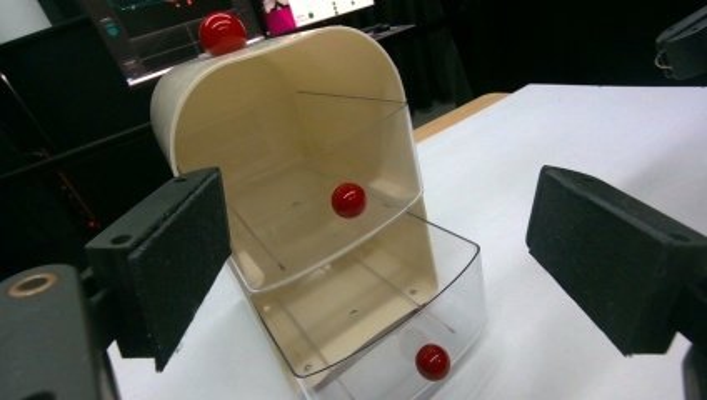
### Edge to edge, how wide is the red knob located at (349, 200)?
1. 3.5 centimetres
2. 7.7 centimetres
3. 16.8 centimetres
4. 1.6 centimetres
4

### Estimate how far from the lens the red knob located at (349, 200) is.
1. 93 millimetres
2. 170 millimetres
2

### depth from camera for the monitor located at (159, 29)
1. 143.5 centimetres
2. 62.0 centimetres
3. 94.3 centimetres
1

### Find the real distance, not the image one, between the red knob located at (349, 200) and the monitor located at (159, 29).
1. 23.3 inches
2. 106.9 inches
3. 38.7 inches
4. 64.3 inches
4

